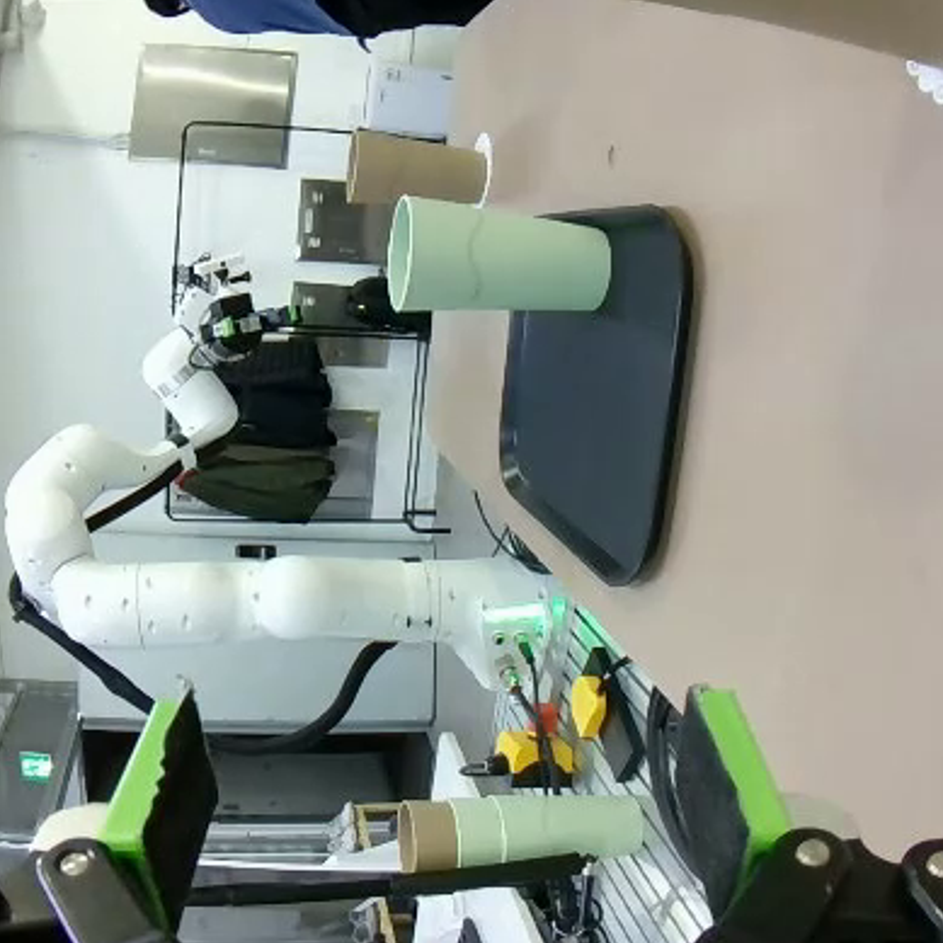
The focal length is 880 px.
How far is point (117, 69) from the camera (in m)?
3.573
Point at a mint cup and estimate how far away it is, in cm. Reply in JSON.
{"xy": [456, 258], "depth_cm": 60.4}
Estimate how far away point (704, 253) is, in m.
0.511
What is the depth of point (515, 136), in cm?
87.4
